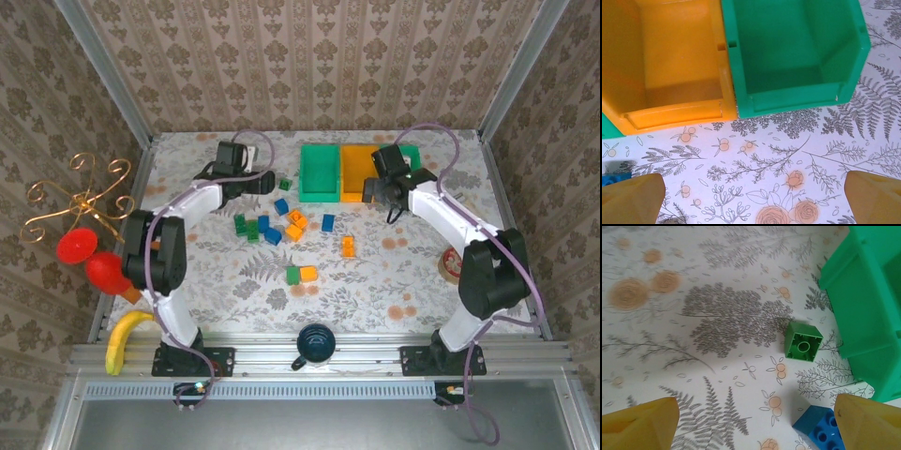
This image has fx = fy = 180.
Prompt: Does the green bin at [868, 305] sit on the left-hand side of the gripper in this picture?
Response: no

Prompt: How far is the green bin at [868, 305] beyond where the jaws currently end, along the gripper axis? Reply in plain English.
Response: 97 millimetres in the pointing direction.

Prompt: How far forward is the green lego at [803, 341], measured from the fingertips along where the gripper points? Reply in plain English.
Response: Still 99 millimetres.

